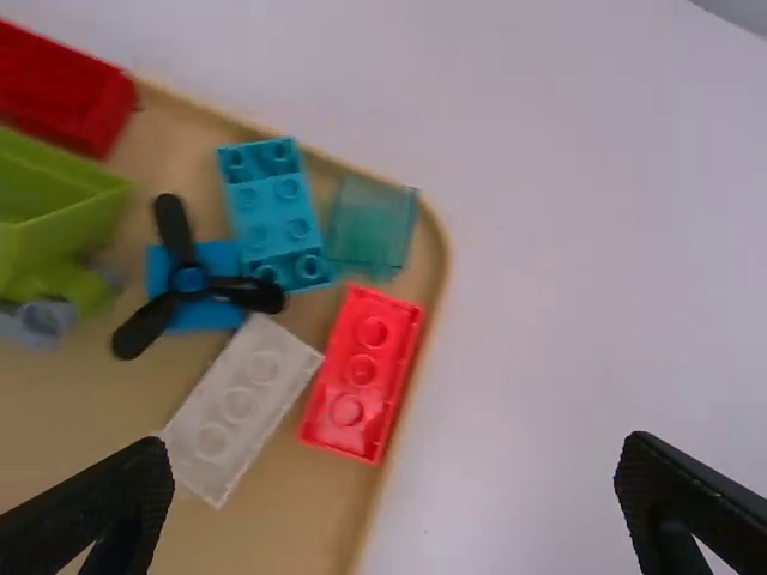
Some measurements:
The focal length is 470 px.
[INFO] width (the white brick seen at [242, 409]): 33 millimeters
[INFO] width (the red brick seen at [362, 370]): 34 millimeters
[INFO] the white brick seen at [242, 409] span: 65 millimeters
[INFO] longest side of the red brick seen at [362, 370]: 64 millimeters
